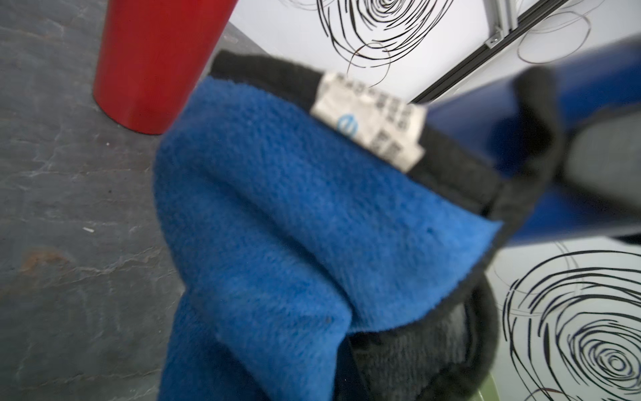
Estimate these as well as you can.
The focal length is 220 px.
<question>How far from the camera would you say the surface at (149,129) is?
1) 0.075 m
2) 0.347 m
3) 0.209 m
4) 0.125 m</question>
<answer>3</answer>
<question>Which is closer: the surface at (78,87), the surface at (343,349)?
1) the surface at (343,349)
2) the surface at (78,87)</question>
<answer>1</answer>
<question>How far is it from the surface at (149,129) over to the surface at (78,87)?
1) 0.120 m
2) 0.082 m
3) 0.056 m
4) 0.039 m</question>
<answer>3</answer>
